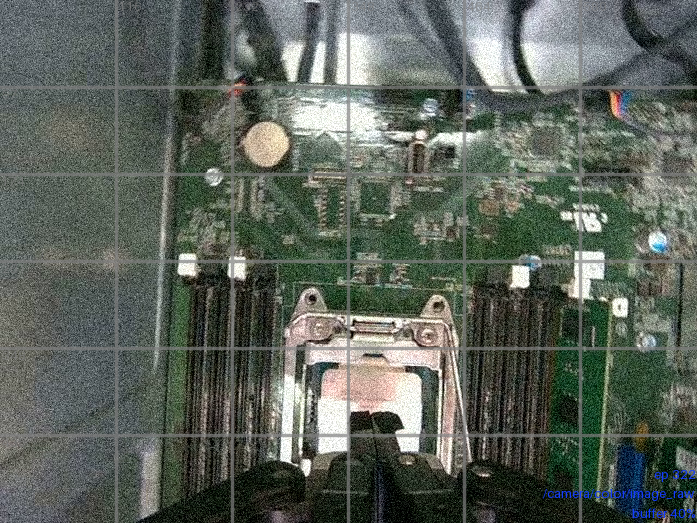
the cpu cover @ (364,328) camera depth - 0.186 metres
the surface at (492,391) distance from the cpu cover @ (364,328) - 0.063 metres
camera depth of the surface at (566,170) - 0.191 metres
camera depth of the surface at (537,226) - 0.191 metres
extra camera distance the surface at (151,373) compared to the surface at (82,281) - 0.050 metres
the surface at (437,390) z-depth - 0.188 metres
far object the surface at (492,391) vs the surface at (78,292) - the surface at (492,391)
